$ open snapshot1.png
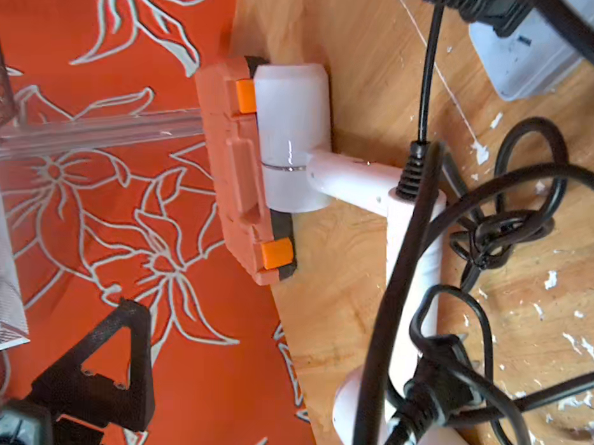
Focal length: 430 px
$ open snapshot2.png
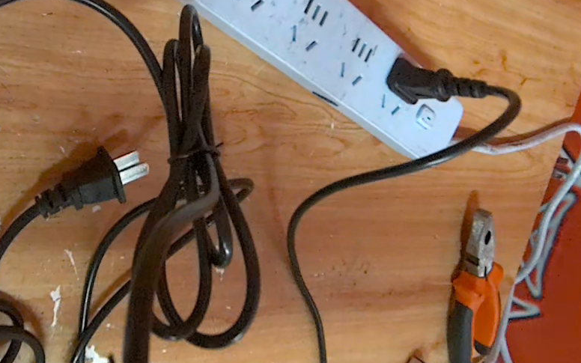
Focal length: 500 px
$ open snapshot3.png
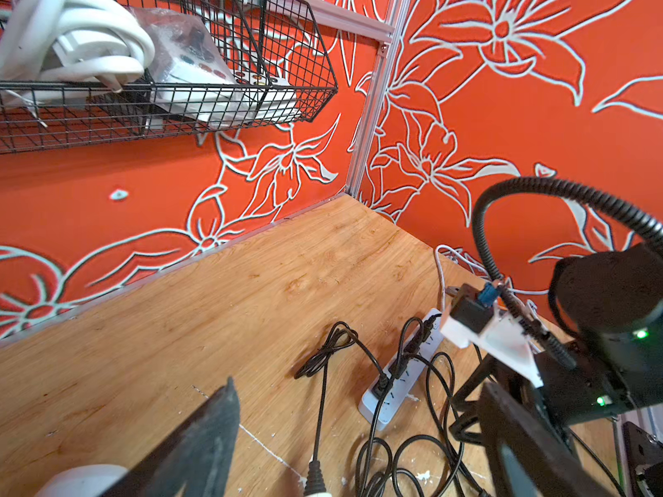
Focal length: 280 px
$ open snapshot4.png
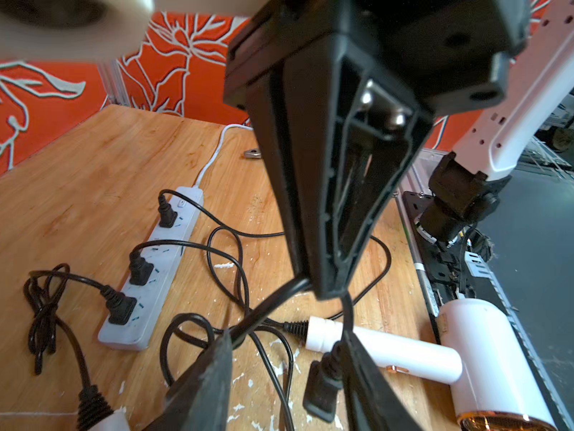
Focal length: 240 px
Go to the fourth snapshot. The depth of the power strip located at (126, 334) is 25.3 centimetres.
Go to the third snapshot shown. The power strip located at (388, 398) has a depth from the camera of 38.8 centimetres.
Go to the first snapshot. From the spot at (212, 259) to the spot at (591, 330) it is 68.4 centimetres.
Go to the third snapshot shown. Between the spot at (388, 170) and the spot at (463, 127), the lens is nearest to the spot at (463, 127).
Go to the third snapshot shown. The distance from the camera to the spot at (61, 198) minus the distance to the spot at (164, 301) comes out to -8.8 centimetres.
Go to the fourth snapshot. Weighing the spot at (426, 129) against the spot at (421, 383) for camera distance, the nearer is the spot at (426, 129).
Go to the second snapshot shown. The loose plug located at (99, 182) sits 21.5 centimetres from the camera.
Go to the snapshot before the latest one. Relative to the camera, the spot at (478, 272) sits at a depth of 72.9 centimetres.
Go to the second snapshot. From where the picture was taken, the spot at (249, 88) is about 28.4 centimetres away.
